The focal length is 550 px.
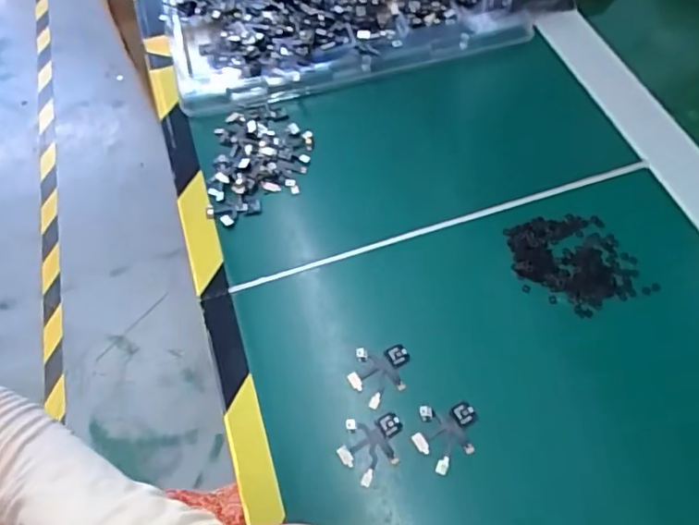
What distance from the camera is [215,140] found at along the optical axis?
15.58 inches

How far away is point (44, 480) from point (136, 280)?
1.100 m

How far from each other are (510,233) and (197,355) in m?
0.891

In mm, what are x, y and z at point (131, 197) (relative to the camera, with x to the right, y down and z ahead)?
(-583, -174, 1476)

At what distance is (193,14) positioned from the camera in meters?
0.458

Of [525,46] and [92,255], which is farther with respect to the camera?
[92,255]

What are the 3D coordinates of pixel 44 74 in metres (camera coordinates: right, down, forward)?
(-0.949, -0.586, 1.719)

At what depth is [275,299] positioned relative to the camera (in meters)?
0.332

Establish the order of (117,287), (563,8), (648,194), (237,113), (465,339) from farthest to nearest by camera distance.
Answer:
1. (117,287)
2. (563,8)
3. (237,113)
4. (648,194)
5. (465,339)

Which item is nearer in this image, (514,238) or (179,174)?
(514,238)

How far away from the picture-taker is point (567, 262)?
33.3cm

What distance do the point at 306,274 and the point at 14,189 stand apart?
1449 mm

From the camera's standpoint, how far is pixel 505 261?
1.097ft

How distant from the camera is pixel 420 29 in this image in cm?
43.8

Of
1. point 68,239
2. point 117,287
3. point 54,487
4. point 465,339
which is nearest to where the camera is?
point 54,487

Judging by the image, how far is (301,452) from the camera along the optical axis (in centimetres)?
28.3

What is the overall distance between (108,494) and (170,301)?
996 millimetres

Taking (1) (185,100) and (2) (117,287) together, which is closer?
(1) (185,100)

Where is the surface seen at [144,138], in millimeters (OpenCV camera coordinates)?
(-557, -338, 1499)

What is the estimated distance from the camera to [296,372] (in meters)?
0.309

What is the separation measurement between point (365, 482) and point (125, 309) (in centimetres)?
107.8

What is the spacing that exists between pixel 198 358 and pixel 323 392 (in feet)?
2.839

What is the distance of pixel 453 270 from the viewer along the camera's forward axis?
334 millimetres
